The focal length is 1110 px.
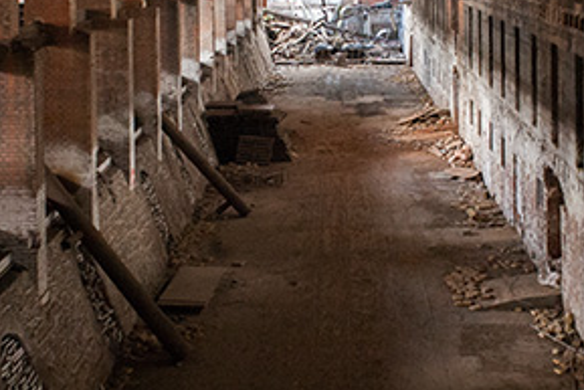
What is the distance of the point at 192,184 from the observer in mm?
23965

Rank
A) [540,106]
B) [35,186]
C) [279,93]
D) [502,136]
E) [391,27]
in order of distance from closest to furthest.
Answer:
[35,186] < [540,106] < [502,136] < [279,93] < [391,27]

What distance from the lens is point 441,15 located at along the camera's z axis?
112 feet

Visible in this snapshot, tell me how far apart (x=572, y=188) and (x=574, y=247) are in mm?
854

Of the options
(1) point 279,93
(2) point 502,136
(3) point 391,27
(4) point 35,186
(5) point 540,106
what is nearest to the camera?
(4) point 35,186

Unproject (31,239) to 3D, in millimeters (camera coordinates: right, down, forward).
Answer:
(-3077, 521, 13269)

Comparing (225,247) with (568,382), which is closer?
(568,382)

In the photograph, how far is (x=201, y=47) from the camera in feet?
94.8

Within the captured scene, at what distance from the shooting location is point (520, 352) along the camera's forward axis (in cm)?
1553

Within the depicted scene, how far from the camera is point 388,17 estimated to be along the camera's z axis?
56.4m

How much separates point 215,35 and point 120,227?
15.0 metres

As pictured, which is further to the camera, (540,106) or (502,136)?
(502,136)

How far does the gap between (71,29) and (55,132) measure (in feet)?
4.98

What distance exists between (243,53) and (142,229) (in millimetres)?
20786

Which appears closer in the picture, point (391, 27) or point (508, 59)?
point (508, 59)

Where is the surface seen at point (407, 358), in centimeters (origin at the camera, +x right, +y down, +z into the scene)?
(160, 227, 1537)

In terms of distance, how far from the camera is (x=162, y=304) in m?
17.5

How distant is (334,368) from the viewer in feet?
49.3

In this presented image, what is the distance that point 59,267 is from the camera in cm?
1441

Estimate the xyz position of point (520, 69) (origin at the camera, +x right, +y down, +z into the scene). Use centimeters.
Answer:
(420, -230, 2011)

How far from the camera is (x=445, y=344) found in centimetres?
1583

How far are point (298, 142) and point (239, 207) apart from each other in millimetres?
7912

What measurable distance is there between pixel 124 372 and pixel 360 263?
18.9 ft
